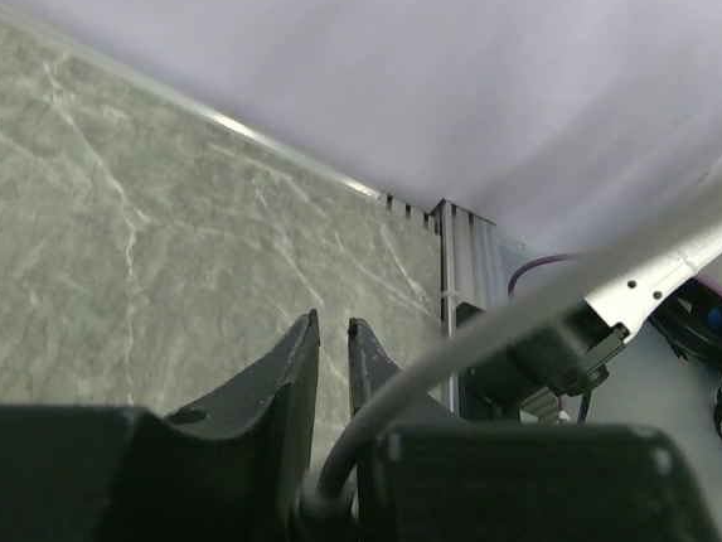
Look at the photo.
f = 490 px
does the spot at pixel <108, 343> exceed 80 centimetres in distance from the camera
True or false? false
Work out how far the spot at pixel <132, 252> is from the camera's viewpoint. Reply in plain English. Relative to the camera, the spot at pixel <132, 252> sits at a depth of 41.7 centimetres.
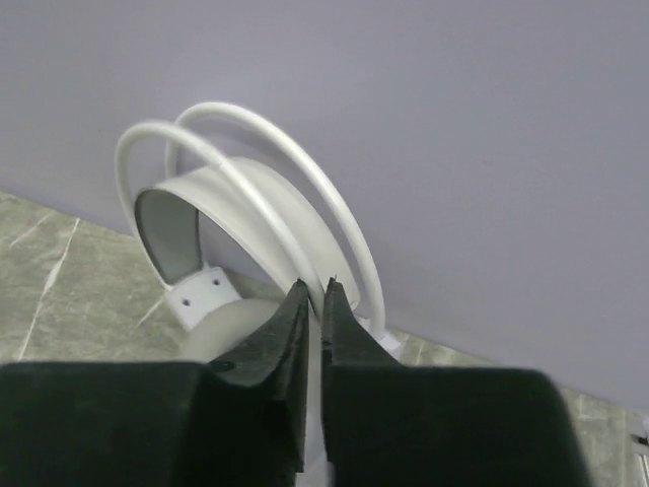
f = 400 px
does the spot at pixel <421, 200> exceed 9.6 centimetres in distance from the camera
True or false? true
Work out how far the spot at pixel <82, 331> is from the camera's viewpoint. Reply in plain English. Relative to the camera, the spot at pixel <82, 331> sits at a depth of 26.6 centimetres.
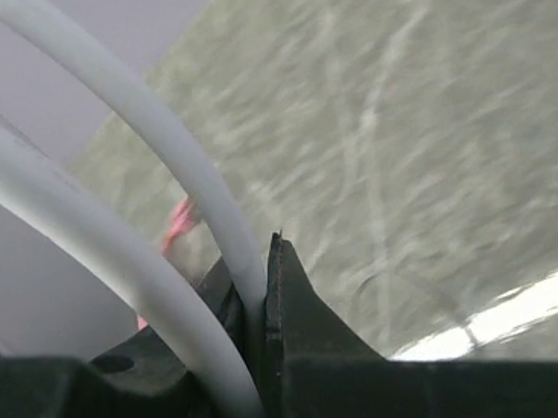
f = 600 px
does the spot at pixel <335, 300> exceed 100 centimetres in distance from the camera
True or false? false
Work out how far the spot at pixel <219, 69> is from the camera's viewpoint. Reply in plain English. Relative to the camera, the spot at pixel <219, 69> sits at a depth of 68.5 centimetres.
